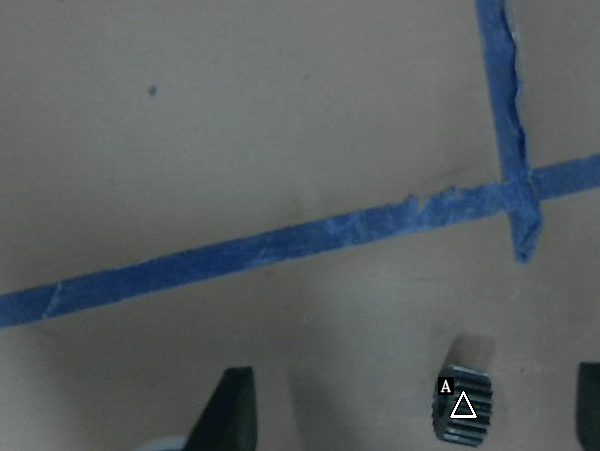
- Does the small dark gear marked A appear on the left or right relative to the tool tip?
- Confirmed: right.
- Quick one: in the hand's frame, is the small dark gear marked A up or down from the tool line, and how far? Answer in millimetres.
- Approximately 8 millimeters down.
